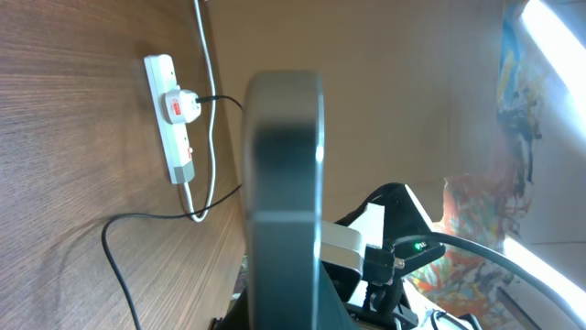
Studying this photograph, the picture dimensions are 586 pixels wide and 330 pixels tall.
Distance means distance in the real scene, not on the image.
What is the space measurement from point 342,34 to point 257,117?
81.8cm

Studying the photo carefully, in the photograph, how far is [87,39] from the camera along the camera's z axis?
1.048 ft

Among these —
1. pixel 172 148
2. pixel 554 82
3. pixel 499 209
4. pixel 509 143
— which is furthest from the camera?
pixel 499 209

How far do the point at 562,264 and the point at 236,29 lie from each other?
335.3 centimetres

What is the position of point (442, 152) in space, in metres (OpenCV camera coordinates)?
(0.444, -0.040, 0.883)

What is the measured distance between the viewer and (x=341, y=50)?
793mm

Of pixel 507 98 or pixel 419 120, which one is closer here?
pixel 419 120

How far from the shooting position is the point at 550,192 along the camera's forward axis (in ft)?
8.083

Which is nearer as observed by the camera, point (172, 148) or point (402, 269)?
point (402, 269)

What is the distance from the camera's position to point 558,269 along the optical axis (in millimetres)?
2623

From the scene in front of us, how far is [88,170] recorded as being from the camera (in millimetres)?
304

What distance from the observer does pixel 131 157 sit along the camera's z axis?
1.245 feet

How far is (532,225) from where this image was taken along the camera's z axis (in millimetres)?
2571

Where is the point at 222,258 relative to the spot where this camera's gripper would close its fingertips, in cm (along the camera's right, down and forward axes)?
(-16.8, 18.4, 60.8)

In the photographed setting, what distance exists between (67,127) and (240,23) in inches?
23.62

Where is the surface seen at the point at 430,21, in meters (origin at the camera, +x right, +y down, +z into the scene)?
(0.360, -0.380, 0.776)

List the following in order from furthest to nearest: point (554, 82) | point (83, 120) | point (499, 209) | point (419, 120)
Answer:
1. point (499, 209)
2. point (554, 82)
3. point (419, 120)
4. point (83, 120)

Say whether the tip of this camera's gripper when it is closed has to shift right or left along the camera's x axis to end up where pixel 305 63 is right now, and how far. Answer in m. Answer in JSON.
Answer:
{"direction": "right", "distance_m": 0.032}

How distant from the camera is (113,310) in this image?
321 mm

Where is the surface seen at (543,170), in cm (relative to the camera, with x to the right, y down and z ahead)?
(205.4, 4.1, 241.8)

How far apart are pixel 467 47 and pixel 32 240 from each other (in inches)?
37.64

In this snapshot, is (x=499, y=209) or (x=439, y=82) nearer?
(x=439, y=82)

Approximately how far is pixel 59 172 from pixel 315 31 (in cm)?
68.1

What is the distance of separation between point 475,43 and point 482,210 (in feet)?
7.381

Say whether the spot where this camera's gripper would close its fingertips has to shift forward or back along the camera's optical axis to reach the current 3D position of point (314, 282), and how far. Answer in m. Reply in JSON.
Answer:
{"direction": "back", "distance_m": 0.040}

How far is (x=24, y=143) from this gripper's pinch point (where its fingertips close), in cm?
26.5

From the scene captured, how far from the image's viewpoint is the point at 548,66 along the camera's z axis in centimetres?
212.2
